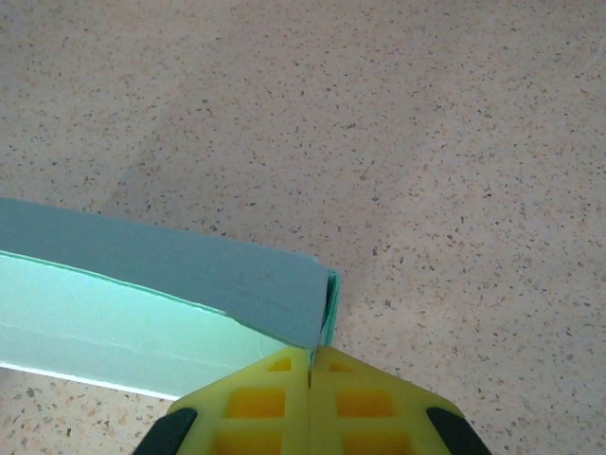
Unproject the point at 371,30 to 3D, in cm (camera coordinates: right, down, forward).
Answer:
(5.7, -16.9, 31.1)

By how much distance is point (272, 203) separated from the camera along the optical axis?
0.772ft

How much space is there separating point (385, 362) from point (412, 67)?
0.738 ft

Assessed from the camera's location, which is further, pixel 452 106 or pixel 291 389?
pixel 452 106

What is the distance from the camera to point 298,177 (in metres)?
0.244

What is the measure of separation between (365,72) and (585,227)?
0.187 meters

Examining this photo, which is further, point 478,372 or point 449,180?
point 449,180

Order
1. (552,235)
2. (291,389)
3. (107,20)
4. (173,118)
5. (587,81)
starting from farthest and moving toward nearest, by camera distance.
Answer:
(107,20) → (587,81) → (173,118) → (552,235) → (291,389)

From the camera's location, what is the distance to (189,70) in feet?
0.941

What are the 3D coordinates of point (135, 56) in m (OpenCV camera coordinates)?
(-0.134, -0.139, 0.293)

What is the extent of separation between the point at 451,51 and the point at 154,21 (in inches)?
9.83

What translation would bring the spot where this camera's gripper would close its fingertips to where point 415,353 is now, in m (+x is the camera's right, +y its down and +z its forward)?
(0.057, 0.030, 0.103)

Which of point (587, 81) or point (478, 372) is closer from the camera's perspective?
point (478, 372)

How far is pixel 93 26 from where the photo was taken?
12.14 inches

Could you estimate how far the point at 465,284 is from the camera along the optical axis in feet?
0.700

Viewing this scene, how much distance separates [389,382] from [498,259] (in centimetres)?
17.9

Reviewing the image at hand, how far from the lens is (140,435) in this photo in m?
0.177

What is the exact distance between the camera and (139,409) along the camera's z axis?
181 millimetres

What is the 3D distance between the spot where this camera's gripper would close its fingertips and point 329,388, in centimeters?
2.3

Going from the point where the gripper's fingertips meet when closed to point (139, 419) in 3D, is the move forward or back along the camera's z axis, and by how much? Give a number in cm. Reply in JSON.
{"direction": "forward", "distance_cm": 8.7}

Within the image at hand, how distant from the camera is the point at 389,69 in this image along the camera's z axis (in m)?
0.290

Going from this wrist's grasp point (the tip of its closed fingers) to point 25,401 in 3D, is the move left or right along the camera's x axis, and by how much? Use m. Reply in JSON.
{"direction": "left", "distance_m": 0.141}

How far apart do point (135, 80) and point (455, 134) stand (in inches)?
9.52

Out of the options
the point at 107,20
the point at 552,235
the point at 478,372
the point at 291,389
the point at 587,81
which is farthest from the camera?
the point at 107,20

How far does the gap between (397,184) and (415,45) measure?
0.139 meters

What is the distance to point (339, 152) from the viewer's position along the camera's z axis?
0.832ft

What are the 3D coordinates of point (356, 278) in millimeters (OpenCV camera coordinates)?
(30, 27, 214)
